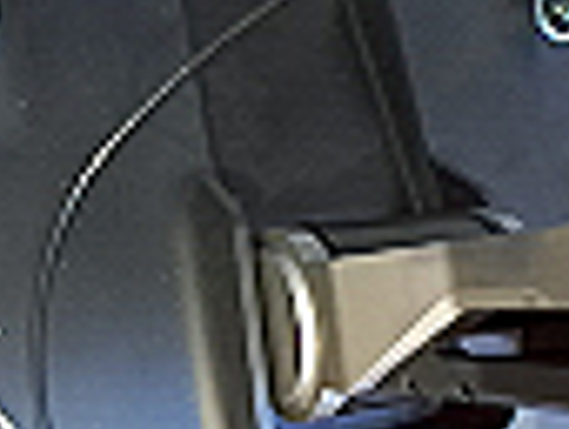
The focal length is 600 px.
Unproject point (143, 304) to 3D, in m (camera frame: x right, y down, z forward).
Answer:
(-0.095, 0.061, 0.395)

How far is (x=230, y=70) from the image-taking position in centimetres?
52.5

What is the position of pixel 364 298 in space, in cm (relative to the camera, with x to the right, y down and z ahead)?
(4.0, 4.4, 31.8)

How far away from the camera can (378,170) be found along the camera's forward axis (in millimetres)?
545

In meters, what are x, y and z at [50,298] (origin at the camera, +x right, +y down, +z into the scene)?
(-0.152, 0.054, 0.370)

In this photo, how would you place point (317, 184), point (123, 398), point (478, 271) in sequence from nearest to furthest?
point (478, 271) < point (123, 398) < point (317, 184)

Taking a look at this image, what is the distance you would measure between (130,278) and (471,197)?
302mm

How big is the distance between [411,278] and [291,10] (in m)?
0.360

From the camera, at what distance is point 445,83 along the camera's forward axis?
570 millimetres

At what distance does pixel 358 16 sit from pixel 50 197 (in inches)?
13.76

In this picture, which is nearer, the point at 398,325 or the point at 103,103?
the point at 398,325

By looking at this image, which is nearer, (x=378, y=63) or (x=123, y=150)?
(x=123, y=150)

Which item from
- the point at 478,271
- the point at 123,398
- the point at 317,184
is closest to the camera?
the point at 478,271

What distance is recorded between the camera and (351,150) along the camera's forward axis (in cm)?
54.2

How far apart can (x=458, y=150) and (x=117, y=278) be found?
31.8 cm

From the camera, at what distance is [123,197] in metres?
0.412

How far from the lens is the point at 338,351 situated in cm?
33.2

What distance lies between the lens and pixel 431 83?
1.850ft

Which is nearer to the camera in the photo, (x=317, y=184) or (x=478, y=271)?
(x=478, y=271)

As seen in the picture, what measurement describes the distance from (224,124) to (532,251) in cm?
30.1

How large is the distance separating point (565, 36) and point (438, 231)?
323 mm

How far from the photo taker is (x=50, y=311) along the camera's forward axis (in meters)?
0.368

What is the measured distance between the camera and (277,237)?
38.8 centimetres
